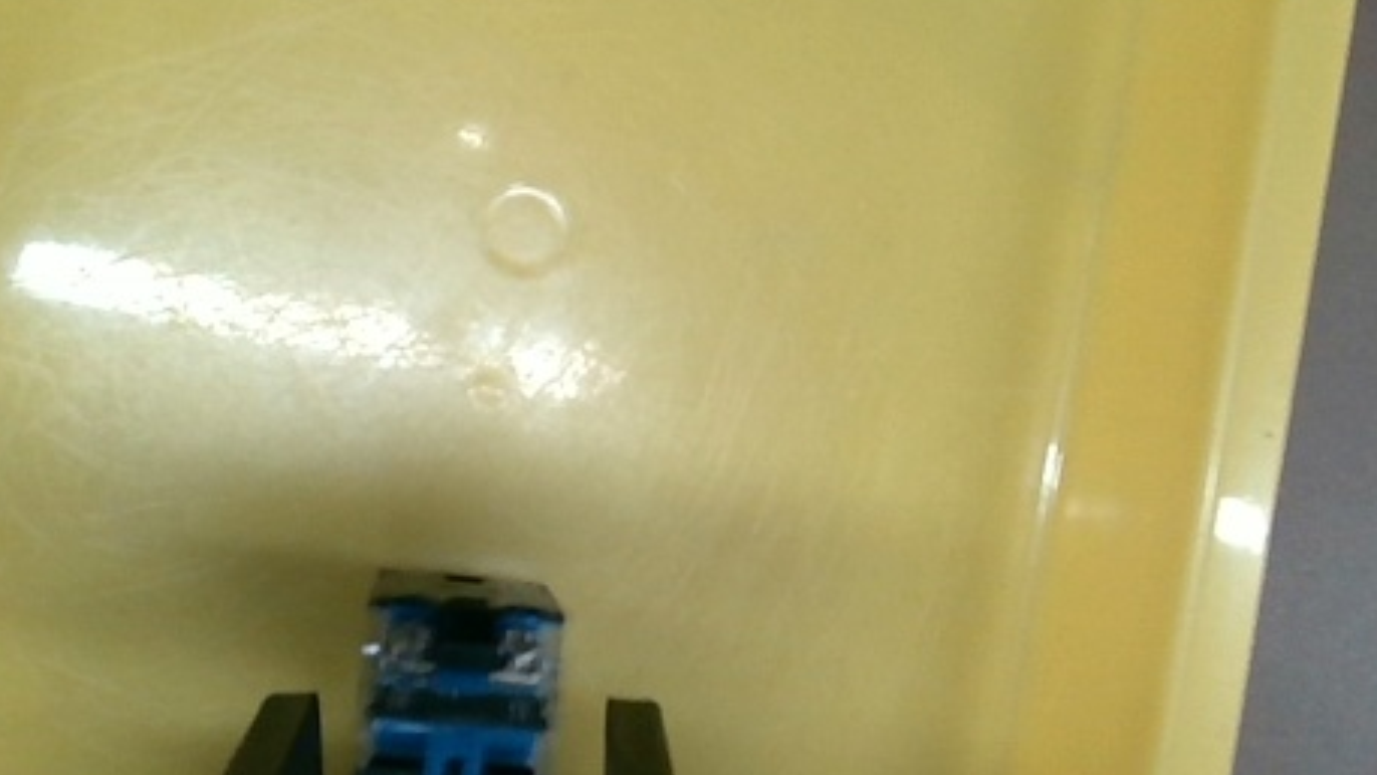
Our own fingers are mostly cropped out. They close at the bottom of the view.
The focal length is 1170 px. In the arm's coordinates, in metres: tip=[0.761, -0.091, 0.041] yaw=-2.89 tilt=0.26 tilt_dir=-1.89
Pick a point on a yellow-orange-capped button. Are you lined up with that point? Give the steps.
Yellow-orange-capped button: pixel (459, 680)
Where the gripper would land: (464, 761)
Error right in the picture ≈ -0.001 m
Error up in the picture ≈ 0.012 m
Picture right, in the arm's axes = (cos(yaw), sin(yaw)) = (cos(-2.89), sin(-2.89)) = (-0.969, -0.249)
Picture up, in the arm's axes = (-sin(yaw), cos(yaw)) = (0.249, -0.969)
Move = error right × picture right + error up × picture up = -0.001 × (-0.969, -0.249) + 0.012 × (0.249, -0.969) = (0.004, -0.011) m
Target = tip + move = (0.761, -0.091) + (0.004, -0.011) = (0.765, -0.102) m
Distance to move = √(0.004² + (-0.011)²) = 0.012 m
Lined up (within 0.02 m)? 0.012 < 0.02, so yes
